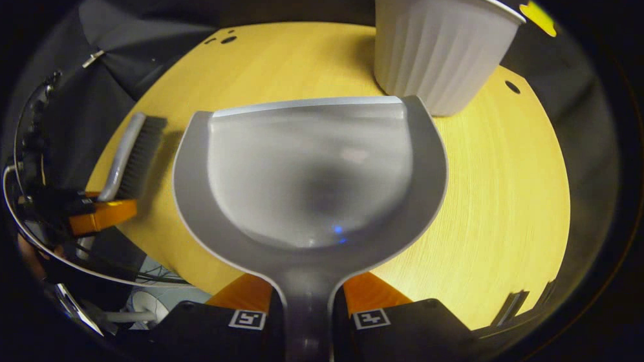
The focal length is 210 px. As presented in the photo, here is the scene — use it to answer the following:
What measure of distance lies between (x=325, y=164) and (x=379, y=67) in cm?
19.8

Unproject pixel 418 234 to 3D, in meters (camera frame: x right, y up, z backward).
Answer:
(0.059, -0.038, -0.113)

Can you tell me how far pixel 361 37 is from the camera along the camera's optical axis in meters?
0.343

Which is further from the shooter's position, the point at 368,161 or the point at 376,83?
the point at 376,83

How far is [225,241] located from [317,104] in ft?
0.459

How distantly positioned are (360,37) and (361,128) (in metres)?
0.355

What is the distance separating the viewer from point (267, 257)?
0.127m

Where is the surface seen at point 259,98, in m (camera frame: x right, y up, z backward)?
(-0.097, 0.147, -0.291)

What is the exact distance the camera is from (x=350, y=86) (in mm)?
289

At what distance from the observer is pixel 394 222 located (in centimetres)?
14.0

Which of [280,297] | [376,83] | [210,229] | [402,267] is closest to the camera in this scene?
[280,297]

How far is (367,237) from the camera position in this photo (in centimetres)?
14.3

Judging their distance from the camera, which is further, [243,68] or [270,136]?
[243,68]

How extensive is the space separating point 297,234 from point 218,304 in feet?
0.275

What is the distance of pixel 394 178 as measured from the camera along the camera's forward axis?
158mm

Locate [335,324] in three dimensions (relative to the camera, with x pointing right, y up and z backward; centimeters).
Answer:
(0.8, -7.4, -7.3)

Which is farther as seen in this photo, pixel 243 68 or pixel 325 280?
pixel 243 68

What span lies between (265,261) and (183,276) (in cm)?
18.2

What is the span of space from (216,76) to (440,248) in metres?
0.487

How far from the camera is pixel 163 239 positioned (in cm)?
21.6

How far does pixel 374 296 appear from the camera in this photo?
0.089 meters

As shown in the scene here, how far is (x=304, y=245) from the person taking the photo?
5.75 inches

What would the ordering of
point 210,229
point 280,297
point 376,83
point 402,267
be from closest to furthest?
point 280,297, point 210,229, point 402,267, point 376,83
